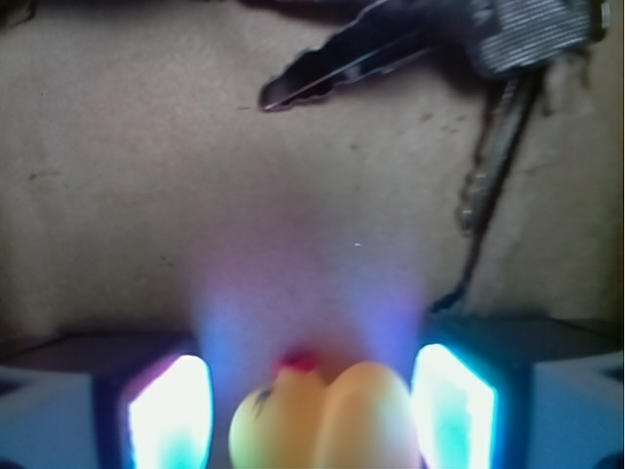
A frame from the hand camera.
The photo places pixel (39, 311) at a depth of 0.054 m.
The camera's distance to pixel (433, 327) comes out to 0.061 m.
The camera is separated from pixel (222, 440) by 0.062 m.
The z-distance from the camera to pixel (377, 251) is 0.058 m.
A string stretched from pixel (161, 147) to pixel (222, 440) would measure 0.056 m.
